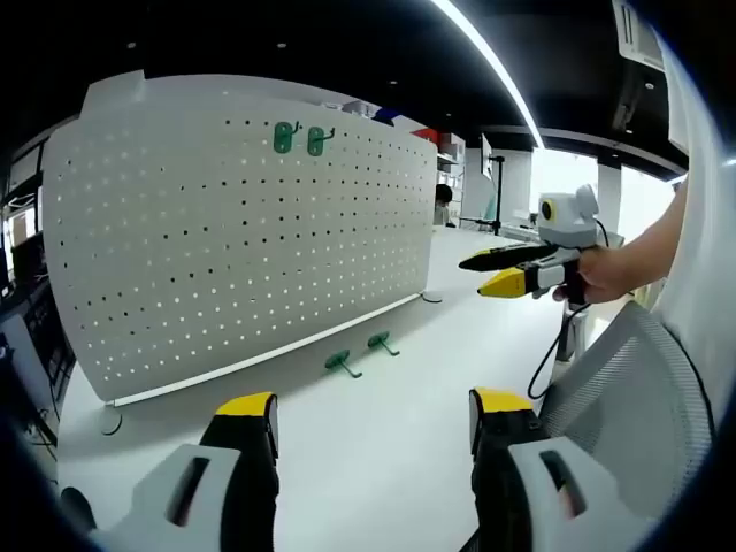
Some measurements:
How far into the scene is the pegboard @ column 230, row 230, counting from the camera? 257 millimetres
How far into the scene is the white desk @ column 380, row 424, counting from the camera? 244 millimetres
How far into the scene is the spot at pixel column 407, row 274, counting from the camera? 542 millimetres
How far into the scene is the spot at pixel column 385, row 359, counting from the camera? 364 millimetres
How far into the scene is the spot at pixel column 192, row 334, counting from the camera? 249 millimetres
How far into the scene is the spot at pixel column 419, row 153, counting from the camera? 458 millimetres
